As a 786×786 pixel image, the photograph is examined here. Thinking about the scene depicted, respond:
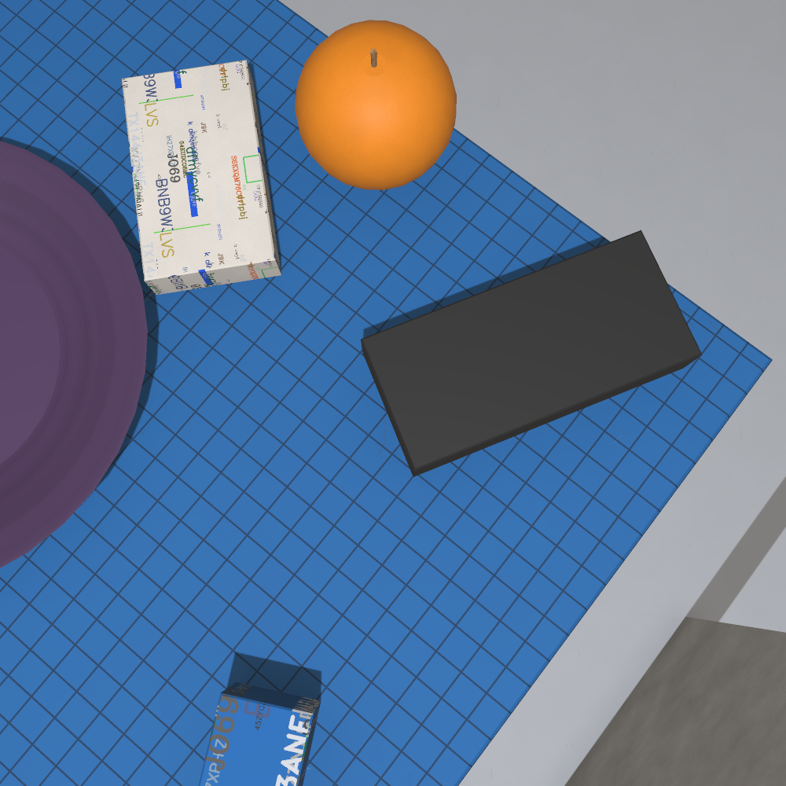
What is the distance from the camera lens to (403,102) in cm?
38.0

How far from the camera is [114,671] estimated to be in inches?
15.60

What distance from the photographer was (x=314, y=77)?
0.388m

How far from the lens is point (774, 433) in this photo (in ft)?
4.168

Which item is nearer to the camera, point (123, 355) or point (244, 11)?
point (123, 355)

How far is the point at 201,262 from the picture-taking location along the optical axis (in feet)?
1.351

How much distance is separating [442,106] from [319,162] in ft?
0.209

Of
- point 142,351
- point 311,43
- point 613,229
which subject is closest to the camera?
point 142,351

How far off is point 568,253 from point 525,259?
0.022 meters

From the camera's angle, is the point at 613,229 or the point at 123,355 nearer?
the point at 123,355

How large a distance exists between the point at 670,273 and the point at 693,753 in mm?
709

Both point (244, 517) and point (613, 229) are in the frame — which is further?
point (613, 229)

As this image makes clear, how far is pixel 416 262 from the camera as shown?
0.436 metres

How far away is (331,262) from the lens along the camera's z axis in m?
0.436

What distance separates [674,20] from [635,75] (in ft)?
0.397

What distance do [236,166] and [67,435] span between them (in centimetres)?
15.2

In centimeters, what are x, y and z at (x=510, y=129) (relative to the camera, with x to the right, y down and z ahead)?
(18.7, -41.9, 137.1)

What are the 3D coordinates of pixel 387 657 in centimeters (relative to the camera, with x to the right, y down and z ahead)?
(-0.2, 12.2, 39.7)

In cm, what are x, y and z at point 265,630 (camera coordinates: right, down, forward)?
(-5.9, 11.0, 40.0)

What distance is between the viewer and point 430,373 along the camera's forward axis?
39.5 centimetres

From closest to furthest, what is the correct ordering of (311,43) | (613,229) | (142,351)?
(142,351), (311,43), (613,229)

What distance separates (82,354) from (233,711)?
0.183 meters

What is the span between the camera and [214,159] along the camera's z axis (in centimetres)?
42.3
